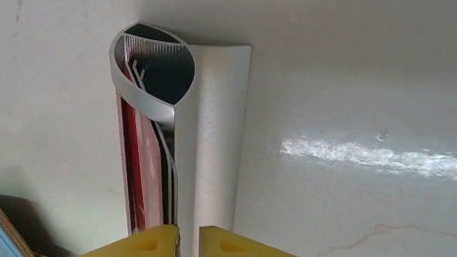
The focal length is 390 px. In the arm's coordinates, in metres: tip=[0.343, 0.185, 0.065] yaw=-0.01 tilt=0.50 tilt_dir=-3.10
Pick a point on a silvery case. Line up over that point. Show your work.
Silvery case: pixel (215, 135)
Spot straight below the gripper: (260, 141)
Error right in the picture ~ -0.013 m
Error up in the picture ~ 0.003 m
Picture right, in the arm's axes = (cos(yaw), sin(yaw)) = (cos(-0.01), sin(-0.01)) = (1.000, -0.010)
Picture up, in the arm's axes = (-sin(yaw), cos(yaw)) = (0.010, 1.000)
Move = error right * picture right + error up * picture up = -0.013 * (1.000, -0.010) + 0.003 * (0.010, 1.000) = (-0.013, 0.003) m
Target = tip + move = (0.343, 0.185) + (-0.013, 0.003) = (0.330, 0.188) m
Length of the move = sqrt((-0.013)**2 + 0.003**2) = 0.013 m
Lined up before moving (within 0.02 m)? 0.013 < 0.02, so yes
